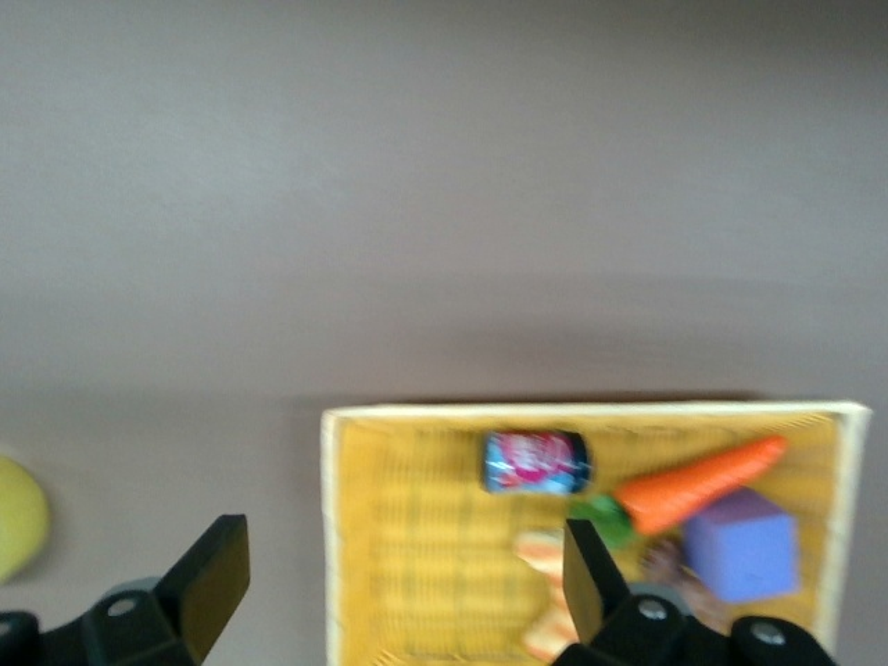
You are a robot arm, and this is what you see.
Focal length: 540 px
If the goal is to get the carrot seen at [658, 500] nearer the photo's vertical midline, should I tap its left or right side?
right
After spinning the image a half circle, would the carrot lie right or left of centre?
left
